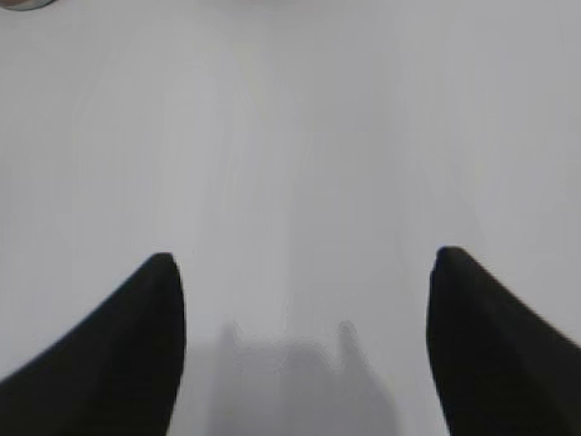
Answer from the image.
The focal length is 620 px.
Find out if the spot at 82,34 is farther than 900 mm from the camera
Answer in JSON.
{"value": false}
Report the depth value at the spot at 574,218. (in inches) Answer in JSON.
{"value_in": 11.7}
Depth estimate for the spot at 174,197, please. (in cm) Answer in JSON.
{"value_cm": 30.2}
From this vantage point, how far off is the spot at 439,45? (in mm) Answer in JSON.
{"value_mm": 359}
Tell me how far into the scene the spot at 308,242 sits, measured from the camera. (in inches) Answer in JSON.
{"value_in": 11.4}
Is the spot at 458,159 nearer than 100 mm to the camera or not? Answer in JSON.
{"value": false}
